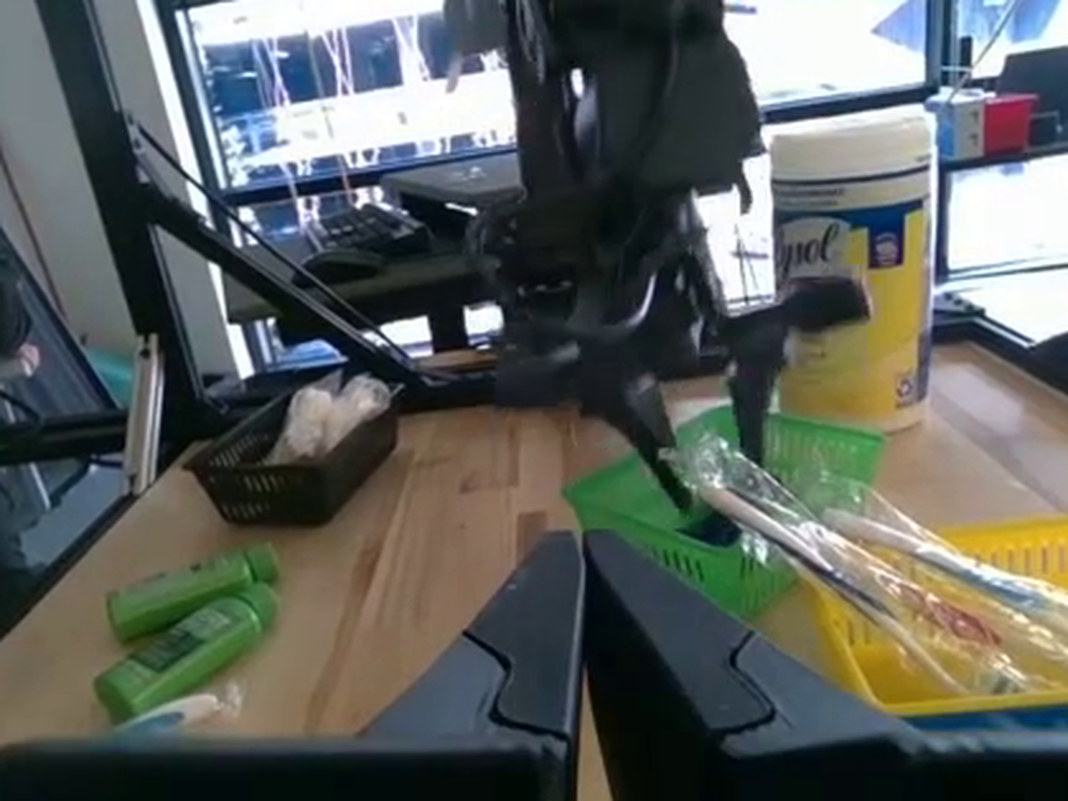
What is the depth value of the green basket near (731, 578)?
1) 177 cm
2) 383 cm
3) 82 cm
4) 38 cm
4) 38 cm
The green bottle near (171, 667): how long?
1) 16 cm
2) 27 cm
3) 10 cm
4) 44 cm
3) 10 cm
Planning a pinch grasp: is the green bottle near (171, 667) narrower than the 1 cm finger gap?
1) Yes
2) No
2) No
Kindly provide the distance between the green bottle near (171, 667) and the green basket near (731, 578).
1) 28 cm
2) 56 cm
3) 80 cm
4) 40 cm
1) 28 cm
